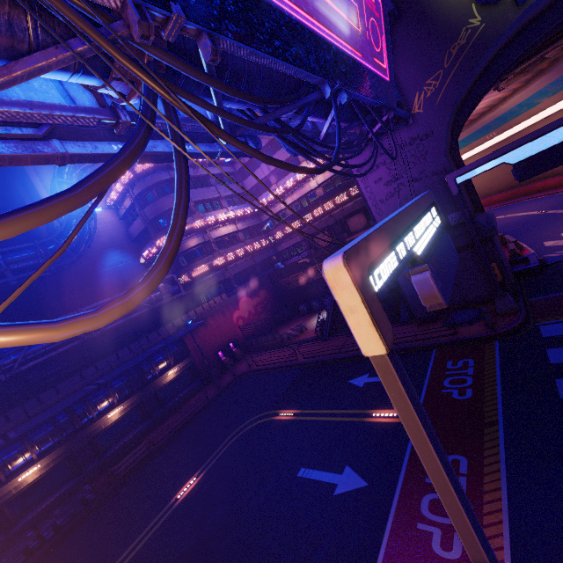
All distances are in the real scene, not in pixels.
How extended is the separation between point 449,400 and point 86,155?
13006 mm

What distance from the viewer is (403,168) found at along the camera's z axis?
52.2ft

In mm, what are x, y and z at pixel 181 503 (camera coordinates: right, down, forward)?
(-4403, 9795, 12414)

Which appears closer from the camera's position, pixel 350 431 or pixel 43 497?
pixel 350 431

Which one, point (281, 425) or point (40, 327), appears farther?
point (281, 425)

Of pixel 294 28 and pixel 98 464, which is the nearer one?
pixel 294 28

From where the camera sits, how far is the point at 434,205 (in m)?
6.34

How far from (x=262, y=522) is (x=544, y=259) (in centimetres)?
2041

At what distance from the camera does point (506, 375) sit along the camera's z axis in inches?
408

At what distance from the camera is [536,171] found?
37.6ft

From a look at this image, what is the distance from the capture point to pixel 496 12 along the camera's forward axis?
11938 mm

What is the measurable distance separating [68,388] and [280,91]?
886 inches

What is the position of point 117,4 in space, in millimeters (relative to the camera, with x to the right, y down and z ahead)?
(-1794, -3025, 3078)

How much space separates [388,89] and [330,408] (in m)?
14.0

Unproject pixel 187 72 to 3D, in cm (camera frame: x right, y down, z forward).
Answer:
(-132, -294, 396)

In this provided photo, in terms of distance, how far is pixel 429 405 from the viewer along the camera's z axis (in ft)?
35.3

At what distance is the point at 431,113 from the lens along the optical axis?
47.0ft

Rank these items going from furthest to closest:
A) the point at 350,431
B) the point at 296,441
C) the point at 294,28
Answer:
1. the point at 296,441
2. the point at 350,431
3. the point at 294,28

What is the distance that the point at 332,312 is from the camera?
23.6 metres

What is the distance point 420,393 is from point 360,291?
37.2ft

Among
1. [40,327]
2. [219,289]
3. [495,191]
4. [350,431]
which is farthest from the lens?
[495,191]

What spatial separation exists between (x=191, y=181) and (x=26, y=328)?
3409cm

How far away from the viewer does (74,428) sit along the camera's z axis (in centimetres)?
1916
